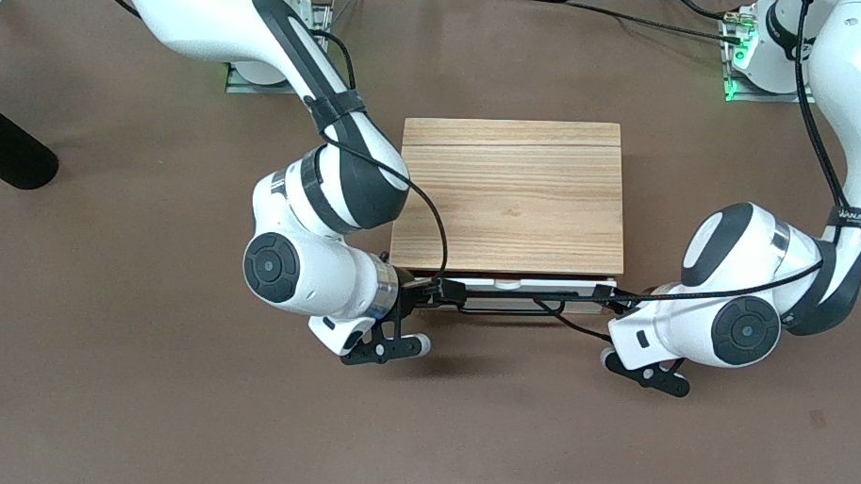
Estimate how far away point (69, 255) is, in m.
1.149
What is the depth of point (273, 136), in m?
1.235
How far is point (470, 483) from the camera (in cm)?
101.6
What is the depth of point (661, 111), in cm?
124.4
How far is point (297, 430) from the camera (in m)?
1.041
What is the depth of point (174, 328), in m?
1.102
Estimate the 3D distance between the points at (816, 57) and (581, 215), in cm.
38.8
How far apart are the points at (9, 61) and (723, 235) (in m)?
1.493
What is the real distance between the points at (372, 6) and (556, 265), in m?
0.816
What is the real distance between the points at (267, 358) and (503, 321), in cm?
42.1
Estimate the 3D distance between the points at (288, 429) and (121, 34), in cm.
94.1
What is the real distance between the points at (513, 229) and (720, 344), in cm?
41.7
